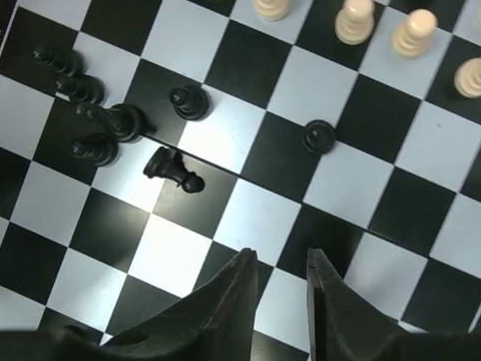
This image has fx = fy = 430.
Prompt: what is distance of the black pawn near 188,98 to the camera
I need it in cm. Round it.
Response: 18 centimetres

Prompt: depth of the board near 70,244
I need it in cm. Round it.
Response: 21 centimetres

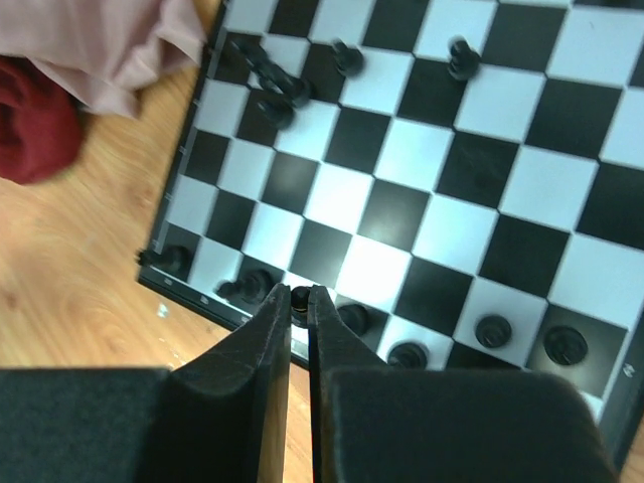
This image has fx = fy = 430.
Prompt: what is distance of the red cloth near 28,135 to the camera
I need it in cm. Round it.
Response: 33 centimetres

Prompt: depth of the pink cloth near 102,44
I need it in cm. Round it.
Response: 27 centimetres

